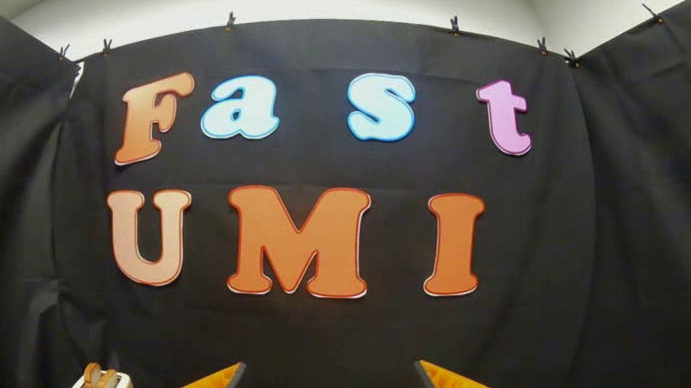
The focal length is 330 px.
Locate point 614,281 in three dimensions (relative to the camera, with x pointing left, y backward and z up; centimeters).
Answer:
(-90.1, -77.3, -29.2)

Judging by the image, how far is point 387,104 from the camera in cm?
88.9

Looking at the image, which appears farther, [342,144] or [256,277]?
[342,144]

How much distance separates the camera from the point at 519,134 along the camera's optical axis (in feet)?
2.995

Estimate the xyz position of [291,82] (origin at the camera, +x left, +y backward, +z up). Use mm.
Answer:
(153, -888, 374)

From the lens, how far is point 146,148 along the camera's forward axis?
832mm

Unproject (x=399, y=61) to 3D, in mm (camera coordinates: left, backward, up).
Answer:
(-168, -932, 477)

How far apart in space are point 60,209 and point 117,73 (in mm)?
580

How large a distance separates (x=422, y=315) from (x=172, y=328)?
0.698 meters

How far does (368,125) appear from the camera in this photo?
871mm

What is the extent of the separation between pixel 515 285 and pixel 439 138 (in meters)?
0.535

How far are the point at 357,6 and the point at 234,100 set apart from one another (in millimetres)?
635

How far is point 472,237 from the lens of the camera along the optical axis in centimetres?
83.9

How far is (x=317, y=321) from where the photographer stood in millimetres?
770

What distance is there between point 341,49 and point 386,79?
0.187 metres

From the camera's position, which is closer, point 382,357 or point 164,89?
point 382,357

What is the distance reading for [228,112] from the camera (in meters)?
0.859

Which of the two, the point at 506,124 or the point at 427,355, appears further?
the point at 506,124

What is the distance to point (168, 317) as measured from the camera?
75.1 cm

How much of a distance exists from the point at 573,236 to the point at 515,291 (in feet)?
0.986

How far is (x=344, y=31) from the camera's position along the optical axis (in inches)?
37.50
